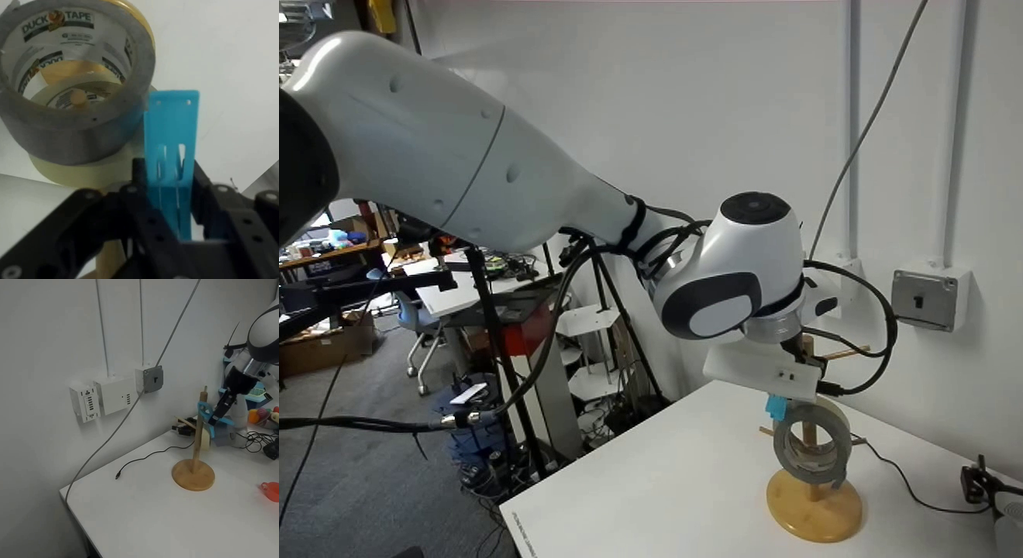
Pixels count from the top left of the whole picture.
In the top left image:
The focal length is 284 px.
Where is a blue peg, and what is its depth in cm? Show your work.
Position in the image: (172, 131)
Endpoints: (145, 162), (193, 165)
Span in pixels = √((193 − 145)² + (165 − 162)²) = 48 px
True span ≈ 2.4 cm
Depth = focal length × true span ÷ span in pixels = 284 × 2.4 ÷ 48 = 14.2 cm
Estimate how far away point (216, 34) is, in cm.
38.9
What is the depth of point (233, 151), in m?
0.55
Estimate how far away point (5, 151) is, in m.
0.52
